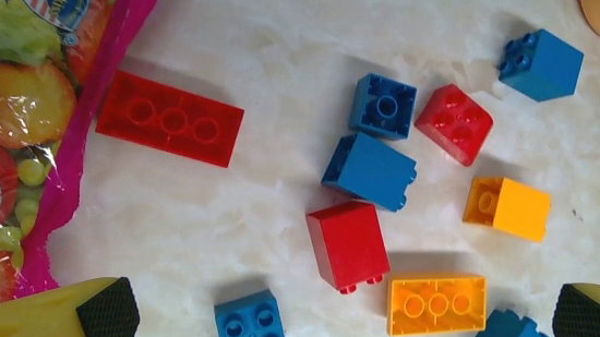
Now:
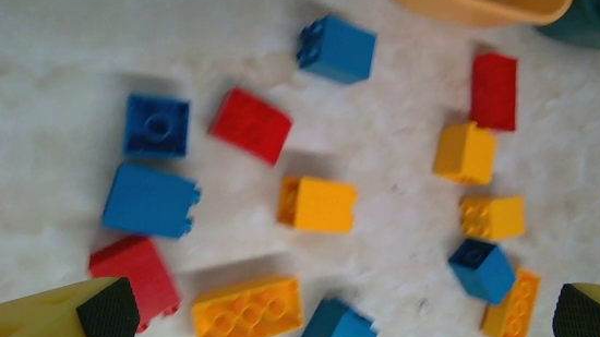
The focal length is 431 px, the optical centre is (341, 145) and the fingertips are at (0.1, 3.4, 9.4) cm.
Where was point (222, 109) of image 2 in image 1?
[432, 103]
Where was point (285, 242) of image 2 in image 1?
[467, 243]
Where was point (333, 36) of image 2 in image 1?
[545, 48]
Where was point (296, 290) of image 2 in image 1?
[482, 290]
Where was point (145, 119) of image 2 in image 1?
[378, 97]
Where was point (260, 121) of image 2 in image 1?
[468, 118]
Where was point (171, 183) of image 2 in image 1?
[397, 159]
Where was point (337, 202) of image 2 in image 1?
[535, 209]
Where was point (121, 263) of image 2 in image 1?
[342, 224]
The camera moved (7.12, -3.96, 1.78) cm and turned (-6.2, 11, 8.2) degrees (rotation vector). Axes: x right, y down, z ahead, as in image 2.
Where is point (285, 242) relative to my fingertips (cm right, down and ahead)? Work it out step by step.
In image 1: (467, 243)
Lens distortion: small
Corrected for the turn = (467, 243) rotated by (6.2, -11, -8.2) degrees = (388, 180)
Shift in x = 388 - 285 = 103 px
Pixels from centre = 388 - 341 = 47 px
Depth = (focal length * move right - pixels from centre * move ahead) / shift = (431 * 7.12 - 47 * 1.78) / 103 = (3068.72 - 83.66) / 103 = 2985.06 / 103 = 29.0 cm
Right of the camera = (x - centre x) * depth / focal length = (285 - 341) * 29.0 / 431 = -3.8 cm
Down from the camera = (y - centre y) * depth / focal length = (242 - 145) * 29.0 / 431 = 6.5 cm
From the fingertips = (right, down, depth) - fingertips = (-3.8, 6.5, 29.0) - (0.1, 3.4, 9.4) = (-3.9, 3.1, 19.6) cm
Between the fingers? no
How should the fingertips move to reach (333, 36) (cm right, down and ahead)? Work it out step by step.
In image 1: (545, 48)
Lens distortion: small
Corrected for the turn = (545, 48) rotated by (6.2, -11, -8.2) degrees = (438, -16)
Shift in x = 438 - 333 = 105 px
Pixels from centre = 438 - 341 = 97 px
Depth = (focal length * move right - pixels from centre * move ahead) / shift = (431 * 7.12 - 97 * 1.78) / 105 = (3068.72 - 172.66) / 105 = 2896.06 / 105 = 27.6 cm
Right of the camera = (x - centre x) * depth / focal length = (333 - 341) * 27.6 / 431 = -0.5 cm
Down from the camera = (y - centre y) * depth / focal length = (36 - 145) * 27.6 / 431 = -7.0 cm
From the fingertips = (right, down, depth) - fingertips = (-0.5, -7.0, 27.6) - (0.1, 3.4, 9.4) = (-0.6, -10.4, 18.2) cm
Between the fingers? no
